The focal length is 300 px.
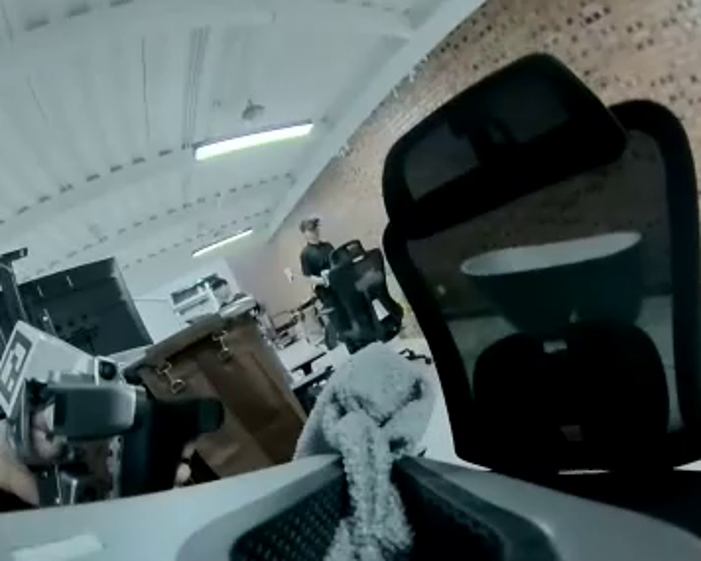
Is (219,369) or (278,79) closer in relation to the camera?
(219,369)

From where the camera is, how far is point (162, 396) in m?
0.535

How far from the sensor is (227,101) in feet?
8.031

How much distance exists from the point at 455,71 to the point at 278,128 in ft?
5.310

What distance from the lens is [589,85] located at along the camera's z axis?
142.8 cm

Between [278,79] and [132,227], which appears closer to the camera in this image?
[278,79]

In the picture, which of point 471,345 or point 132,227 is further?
point 132,227

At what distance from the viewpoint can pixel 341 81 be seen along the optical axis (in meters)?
2.887

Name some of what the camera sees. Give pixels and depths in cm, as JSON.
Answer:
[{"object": "cloth", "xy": [363, 475], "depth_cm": 8.9}, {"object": "chair", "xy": [556, 294], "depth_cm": 37.6}]

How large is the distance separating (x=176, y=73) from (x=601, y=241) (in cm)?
268.4

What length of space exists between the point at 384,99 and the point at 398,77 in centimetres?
28.9

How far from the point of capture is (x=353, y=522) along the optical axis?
3.35 inches

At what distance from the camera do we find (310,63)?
244.2 centimetres

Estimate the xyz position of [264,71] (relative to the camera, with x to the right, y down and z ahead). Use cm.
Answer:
(-76.3, -180.7, 230.7)

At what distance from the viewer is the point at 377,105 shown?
289.2cm

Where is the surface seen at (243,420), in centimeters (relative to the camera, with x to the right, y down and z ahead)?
(-24.6, 30.9, 61.2)

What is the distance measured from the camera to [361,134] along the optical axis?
3241 mm

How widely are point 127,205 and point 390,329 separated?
328.2 centimetres
